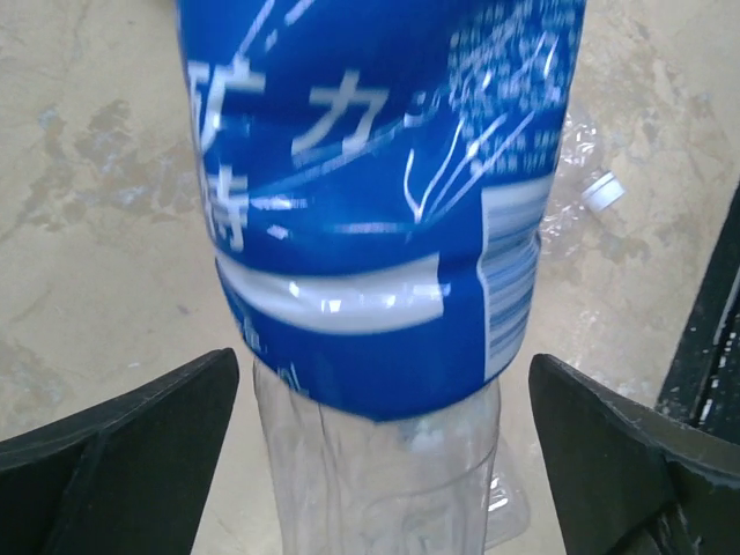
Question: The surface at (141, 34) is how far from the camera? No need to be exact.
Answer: 46 centimeters

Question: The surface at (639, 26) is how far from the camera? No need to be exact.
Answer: 48 centimeters

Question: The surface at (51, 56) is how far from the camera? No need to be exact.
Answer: 45 centimeters

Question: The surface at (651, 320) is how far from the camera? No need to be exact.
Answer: 41 centimeters

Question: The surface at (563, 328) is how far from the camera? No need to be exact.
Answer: 40 centimeters

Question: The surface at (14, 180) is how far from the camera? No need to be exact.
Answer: 42 centimeters

